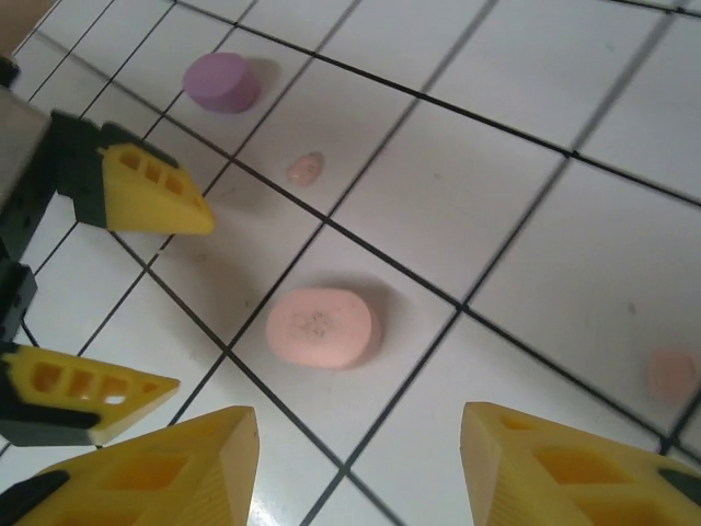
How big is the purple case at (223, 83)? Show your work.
Actual span ~ 6.2 cm
Opposite edges: (182, 83), (260, 83)
Span in the image = 260 - 182 = 78 px
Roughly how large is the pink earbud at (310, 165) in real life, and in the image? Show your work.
Actual span ~ 2.8 cm
Opposite edges: (293, 183), (322, 154)
Span in the image = sqrt((322 - 293)**2 + (183 - 154)**2) = 41 px
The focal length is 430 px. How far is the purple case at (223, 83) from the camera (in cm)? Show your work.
Depth = focal length * actual span / span in the image = 430 * 6.2 / 78 = 34.2 cm
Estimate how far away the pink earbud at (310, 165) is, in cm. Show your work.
Depth = focal length * actual span / span in the image = 430 * 2.8 / 41 = 29.4 cm
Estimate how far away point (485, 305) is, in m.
0.216
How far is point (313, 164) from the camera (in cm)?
27.7
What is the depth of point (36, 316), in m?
0.335
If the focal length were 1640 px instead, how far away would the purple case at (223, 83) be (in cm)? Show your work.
Depth = focal length * actual span / span in the image = 1640 * 6.2 / 78 = 130.4 cm
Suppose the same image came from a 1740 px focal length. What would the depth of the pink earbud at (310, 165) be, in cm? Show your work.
Depth = focal length * actual span / span in the image = 1740 * 2.8 / 41 = 118.8 cm
